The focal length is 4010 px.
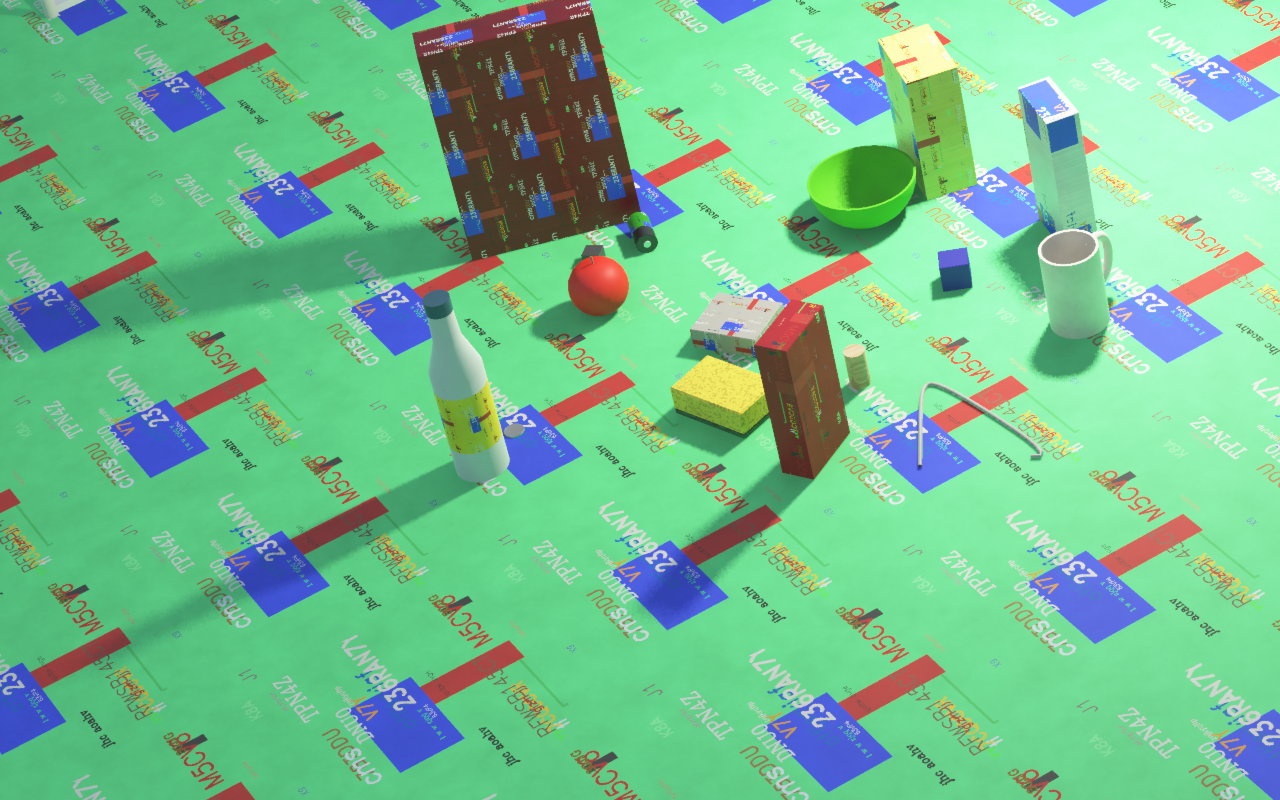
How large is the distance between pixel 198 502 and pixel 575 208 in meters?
0.587

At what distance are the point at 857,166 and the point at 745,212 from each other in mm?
142

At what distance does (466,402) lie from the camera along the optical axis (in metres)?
4.317

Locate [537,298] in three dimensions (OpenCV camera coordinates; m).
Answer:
(-0.118, -0.117, 4.633)

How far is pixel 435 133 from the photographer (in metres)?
4.951

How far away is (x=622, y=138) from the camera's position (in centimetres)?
464.9

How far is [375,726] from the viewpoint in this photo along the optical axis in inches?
161.37

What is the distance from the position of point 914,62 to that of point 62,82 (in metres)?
1.250

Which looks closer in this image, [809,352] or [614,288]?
[809,352]

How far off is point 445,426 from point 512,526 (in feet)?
0.448

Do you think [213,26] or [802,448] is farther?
[213,26]

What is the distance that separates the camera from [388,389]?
455.1cm

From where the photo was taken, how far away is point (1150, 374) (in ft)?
14.116

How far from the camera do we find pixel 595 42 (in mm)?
4568

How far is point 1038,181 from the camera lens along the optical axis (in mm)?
4507

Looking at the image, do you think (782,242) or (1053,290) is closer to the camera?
(1053,290)

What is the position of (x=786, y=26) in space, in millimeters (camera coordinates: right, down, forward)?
(182, -464, 4986)
